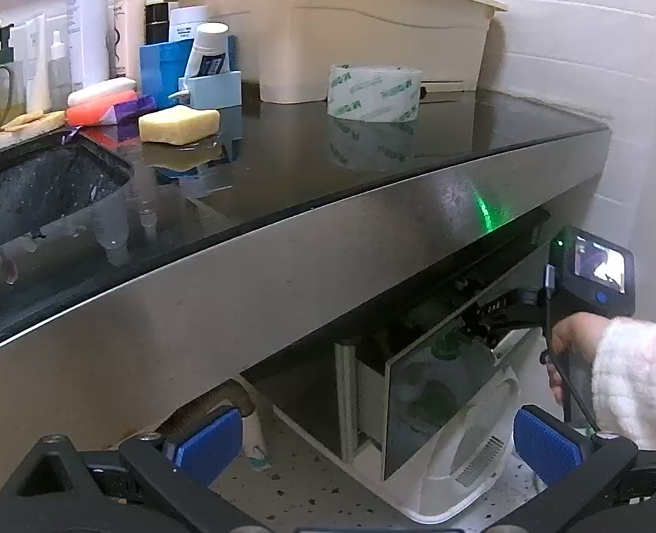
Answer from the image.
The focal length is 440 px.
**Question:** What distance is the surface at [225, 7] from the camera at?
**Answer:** Somewhere near 429 mm.

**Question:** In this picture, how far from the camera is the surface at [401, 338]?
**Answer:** Close to 402 mm.

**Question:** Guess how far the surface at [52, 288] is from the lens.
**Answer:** 138 mm or so.

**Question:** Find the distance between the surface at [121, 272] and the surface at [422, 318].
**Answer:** Looks like 328 mm.

